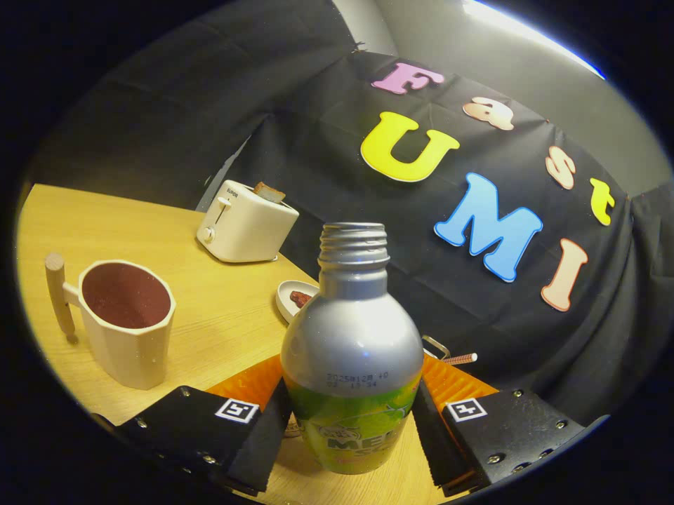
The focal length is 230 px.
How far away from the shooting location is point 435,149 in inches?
25.83

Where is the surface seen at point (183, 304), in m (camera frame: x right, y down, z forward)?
(-0.203, 0.075, 0.248)

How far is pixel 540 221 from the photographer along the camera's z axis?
0.539 metres

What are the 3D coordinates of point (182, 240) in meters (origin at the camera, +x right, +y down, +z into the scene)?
(-0.333, -0.034, 0.417)

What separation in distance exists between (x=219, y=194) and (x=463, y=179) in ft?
2.277

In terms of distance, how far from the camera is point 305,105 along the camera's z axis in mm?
809

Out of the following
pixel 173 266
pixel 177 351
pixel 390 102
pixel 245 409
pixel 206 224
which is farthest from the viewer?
pixel 390 102

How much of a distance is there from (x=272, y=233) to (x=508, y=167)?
801 millimetres

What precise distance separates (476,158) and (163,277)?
906mm

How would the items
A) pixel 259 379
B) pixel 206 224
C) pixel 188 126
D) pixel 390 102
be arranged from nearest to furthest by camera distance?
pixel 259 379, pixel 206 224, pixel 188 126, pixel 390 102

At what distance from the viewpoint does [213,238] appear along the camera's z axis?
1.376ft

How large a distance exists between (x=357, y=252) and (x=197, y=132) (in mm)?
969

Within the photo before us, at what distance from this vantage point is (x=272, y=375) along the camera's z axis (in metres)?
0.102

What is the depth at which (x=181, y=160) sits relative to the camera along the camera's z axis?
68.6 cm

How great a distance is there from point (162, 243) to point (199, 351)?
0.285 metres

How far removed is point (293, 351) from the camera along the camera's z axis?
86 millimetres

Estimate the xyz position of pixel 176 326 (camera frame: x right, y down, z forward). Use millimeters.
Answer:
(-185, 94, 203)

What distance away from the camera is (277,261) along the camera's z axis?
592 millimetres

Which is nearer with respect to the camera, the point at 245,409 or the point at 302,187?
the point at 245,409

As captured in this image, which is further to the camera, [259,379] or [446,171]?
[446,171]

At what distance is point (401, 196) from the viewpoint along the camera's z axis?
2.214 feet

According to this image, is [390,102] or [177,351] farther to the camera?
[390,102]

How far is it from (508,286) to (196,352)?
2.537 feet
